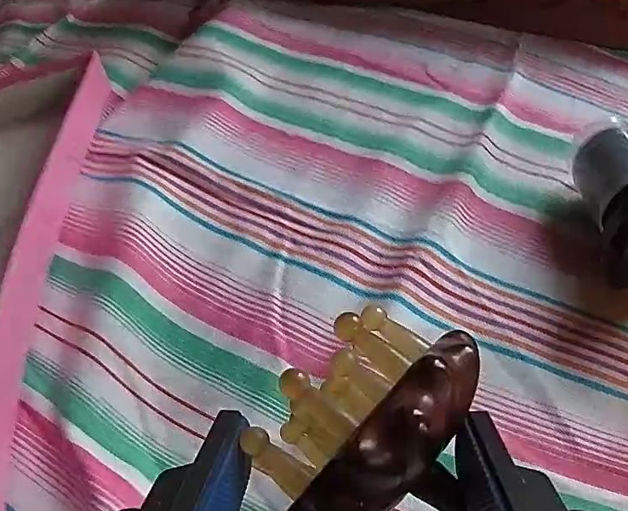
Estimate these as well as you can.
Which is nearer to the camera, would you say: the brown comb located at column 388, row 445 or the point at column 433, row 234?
The brown comb located at column 388, row 445
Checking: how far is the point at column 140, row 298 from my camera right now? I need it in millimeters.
200 millimeters
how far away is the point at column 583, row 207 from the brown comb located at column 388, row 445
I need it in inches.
7.5 inches
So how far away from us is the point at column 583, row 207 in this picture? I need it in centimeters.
22.9 centimeters
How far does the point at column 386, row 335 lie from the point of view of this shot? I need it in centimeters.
11.8 centimeters
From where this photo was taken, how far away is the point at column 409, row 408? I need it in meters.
0.095 meters
